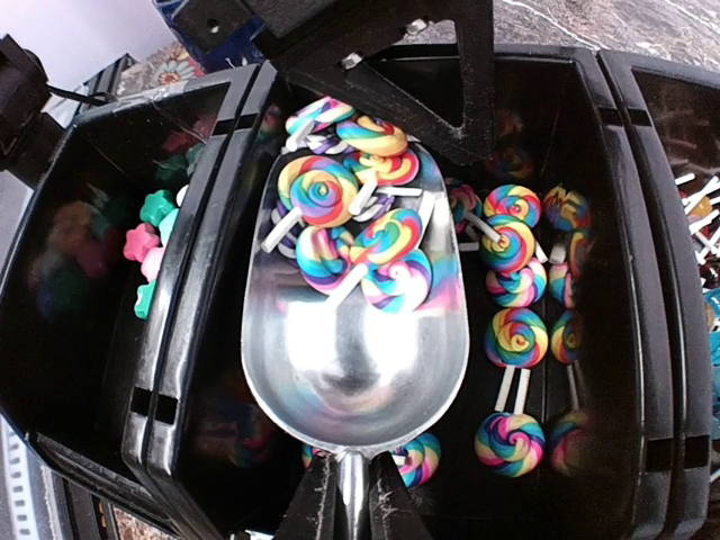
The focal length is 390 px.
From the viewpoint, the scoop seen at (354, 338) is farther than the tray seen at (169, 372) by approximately 2.1 cm.
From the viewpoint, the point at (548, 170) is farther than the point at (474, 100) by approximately 3.1 cm.
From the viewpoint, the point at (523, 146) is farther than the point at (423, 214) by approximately 2.3 cm.
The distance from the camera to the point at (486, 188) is 16.5 cm.
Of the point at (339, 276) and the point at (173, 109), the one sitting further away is the point at (173, 109).
